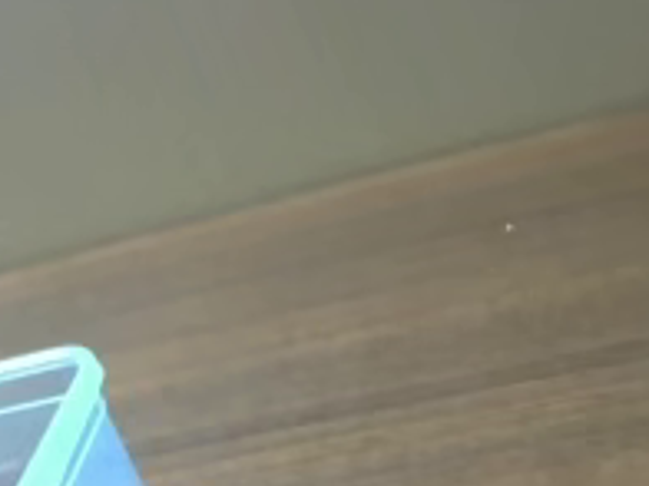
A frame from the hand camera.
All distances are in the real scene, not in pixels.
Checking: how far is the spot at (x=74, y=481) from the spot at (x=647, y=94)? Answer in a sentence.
The spot at (x=74, y=481) and the spot at (x=647, y=94) sit about 40.3 cm from each other.
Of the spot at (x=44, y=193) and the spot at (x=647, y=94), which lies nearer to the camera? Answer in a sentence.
Of the spot at (x=647, y=94) and the spot at (x=44, y=193), the one nearer the lens is the spot at (x=647, y=94).
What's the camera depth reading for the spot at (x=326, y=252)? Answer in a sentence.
From where the picture was taken, the spot at (x=326, y=252) is about 57.4 cm away.
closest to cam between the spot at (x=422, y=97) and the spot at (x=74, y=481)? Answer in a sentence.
When the spot at (x=422, y=97) and the spot at (x=74, y=481) are compared by distance to the camera, the closer is the spot at (x=74, y=481).
